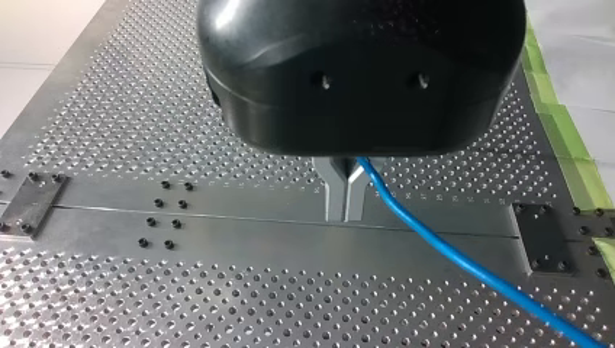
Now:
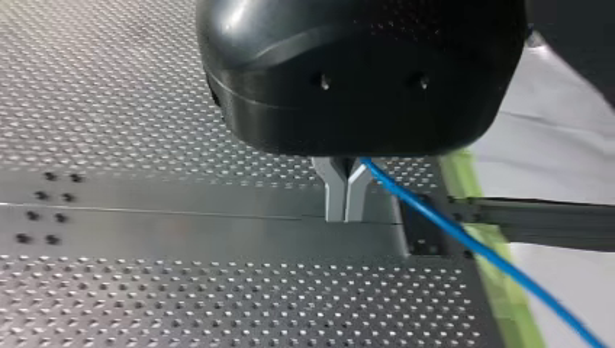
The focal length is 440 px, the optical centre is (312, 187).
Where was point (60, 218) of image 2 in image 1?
[176, 224]
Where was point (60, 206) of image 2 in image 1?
[176, 213]
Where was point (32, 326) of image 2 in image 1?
[155, 328]
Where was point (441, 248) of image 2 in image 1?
[569, 266]
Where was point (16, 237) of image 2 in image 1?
[139, 241]
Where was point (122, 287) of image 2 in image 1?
[235, 293]
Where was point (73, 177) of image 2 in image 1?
[187, 186]
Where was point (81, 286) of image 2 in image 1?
[198, 291]
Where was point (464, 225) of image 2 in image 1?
[594, 240]
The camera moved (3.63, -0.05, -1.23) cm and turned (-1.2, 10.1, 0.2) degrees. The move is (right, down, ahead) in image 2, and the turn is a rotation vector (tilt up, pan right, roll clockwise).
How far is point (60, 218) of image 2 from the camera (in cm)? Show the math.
In image 1: (176, 224)
Lens distortion: small
With the camera's turn undone = (176, 224) rotated by (1.2, -10.1, -0.2) degrees = (86, 218)
Shift in x = 86 - 60 = 26 px
Pixels from centre = 86 - 312 = -226 px
Depth = (focal length * move right - pixels from centre * move ahead) / shift = (440 * 3.63 - (-226) * (-1.23)) / 26 = (1597.2 - 277.98) / 26 = 1319.22 / 26 = 50.7 cm
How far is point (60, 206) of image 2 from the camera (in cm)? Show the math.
In image 1: (176, 213)
Lens distortion: small
With the camera's turn undone = (176, 213) rotated by (1.2, -10.1, -0.2) degrees = (85, 206)
Shift in x = 85 - 60 = 25 px
Pixels from centre = 85 - 312 = -227 px
Depth = (focal length * move right - pixels from centre * move ahead) / shift = (440 * 3.63 - (-227) * (-1.23)) / 25 = (1597.2 - 279.21) / 25 = 1317.99 / 25 = 52.7 cm
